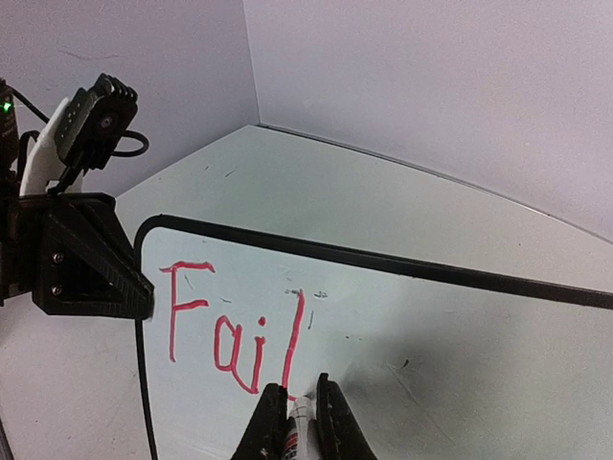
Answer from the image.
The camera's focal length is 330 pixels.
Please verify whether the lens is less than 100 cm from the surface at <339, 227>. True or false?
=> True
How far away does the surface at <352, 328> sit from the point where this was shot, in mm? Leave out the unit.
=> 120
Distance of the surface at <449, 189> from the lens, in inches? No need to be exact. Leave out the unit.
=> 20
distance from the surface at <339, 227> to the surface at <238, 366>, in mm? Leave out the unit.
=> 326
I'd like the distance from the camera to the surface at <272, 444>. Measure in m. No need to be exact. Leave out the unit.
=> 0.06
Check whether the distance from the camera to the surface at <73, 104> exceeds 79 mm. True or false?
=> True
